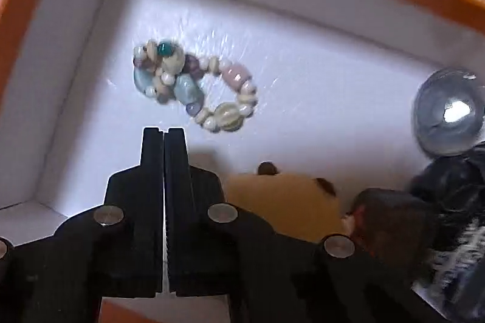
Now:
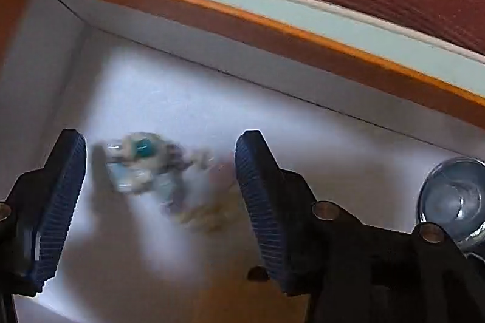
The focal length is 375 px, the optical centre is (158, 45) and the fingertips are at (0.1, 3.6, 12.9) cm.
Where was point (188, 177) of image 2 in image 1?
[205, 83]
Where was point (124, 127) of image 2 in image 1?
[147, 40]
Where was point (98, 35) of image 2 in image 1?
out of view
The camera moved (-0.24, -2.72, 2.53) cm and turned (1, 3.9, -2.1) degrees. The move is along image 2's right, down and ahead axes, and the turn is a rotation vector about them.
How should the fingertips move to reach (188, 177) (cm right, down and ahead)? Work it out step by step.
In image 1: (205, 83)
Lens distortion: too large to triangulate
Depth by eye ≈ 12.9 cm
Right of the camera ≈ 1.1 cm
Down from the camera ≈ 4.7 cm
Offset = (right, down, depth) - fingertips = (1.1, 4.7, 12.9) - (0.1, 3.6, 12.9) = (1.0, 1.1, 0.0) cm
Between the fingers? maybe
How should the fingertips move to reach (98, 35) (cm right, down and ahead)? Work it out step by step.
In image 1: out of view, so can't triangulate
Depth by eye ≈ 14.5 cm
Right of the camera = (x - centre x) * depth / focal length = (98 - 158) * 14.5 / 375 = -2.3 cm
Down from the camera = (y - centre y) * depth / focal length = (35 - 45) * 14.5 / 375 = -0.4 cm
Offset = (right, down, depth) - fingertips = (-2.3, -0.4, 14.5) - (0.1, 3.6, 12.9) = (-2.4, -4.0, 1.6) cm
Between the fingers? no
